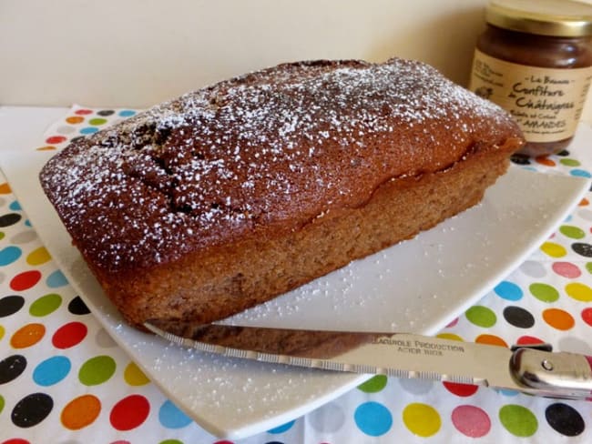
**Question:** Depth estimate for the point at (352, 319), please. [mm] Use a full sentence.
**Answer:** From the lens, the point at (352, 319) is about 376 mm away.

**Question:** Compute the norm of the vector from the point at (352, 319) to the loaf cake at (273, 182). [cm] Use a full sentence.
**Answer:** A straight line from the point at (352, 319) to the loaf cake at (273, 182) would be 7.6 cm long.

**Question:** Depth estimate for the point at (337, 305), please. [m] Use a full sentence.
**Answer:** In this image, the depth of the point at (337, 305) is roughly 0.386 m.

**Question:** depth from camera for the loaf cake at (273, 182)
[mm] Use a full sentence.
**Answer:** The loaf cake at (273, 182) is at a depth of 370 mm.

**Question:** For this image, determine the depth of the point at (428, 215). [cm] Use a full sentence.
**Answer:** The depth of the point at (428, 215) is 44.0 cm.

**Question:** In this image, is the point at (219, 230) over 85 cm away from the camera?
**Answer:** No.

